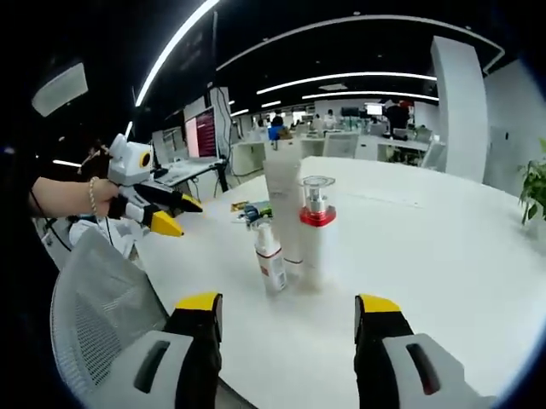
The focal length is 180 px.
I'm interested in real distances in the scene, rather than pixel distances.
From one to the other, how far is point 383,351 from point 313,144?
9.716 ft

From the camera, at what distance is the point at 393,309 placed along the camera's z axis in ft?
0.219

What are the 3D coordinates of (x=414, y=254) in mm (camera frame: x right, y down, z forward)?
(258, 83, 281)

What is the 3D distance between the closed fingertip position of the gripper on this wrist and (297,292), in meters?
0.151

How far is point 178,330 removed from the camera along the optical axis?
5.8 cm

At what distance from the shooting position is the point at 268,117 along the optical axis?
513.0 cm

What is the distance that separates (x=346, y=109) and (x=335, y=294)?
5.834m

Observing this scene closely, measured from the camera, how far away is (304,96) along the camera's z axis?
16.292ft

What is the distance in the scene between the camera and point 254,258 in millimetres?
346

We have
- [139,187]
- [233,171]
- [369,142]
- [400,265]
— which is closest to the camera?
[139,187]

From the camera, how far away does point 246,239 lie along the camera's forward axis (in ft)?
1.352

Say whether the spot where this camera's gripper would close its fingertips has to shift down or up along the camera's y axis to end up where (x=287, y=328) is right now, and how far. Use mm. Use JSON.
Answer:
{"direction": "down", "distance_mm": 100}

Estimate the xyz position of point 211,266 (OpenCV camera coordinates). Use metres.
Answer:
(-0.148, 0.110, 0.335)

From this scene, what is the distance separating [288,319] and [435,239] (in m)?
0.359

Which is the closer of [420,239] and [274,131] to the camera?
[420,239]

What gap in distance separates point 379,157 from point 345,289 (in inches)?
98.02

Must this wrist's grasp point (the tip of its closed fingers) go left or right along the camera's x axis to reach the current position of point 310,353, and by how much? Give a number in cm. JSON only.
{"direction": "right", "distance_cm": 2.1}

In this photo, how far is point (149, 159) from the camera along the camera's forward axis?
0.233 m

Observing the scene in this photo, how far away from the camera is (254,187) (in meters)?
0.753

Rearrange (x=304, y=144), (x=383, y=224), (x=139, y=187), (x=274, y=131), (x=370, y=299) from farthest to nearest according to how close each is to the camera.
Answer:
(x=274, y=131)
(x=304, y=144)
(x=383, y=224)
(x=139, y=187)
(x=370, y=299)

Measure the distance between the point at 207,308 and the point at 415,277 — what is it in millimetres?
312

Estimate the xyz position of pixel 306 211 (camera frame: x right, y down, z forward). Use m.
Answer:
(0.027, -0.001, 0.214)

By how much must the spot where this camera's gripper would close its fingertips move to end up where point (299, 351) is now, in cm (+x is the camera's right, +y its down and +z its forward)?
(0.7, 11.5, 4.4)

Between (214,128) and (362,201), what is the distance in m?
0.635

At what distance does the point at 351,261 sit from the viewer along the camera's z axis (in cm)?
30.4

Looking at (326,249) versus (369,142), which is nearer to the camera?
(326,249)

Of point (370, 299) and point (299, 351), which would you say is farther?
point (299, 351)
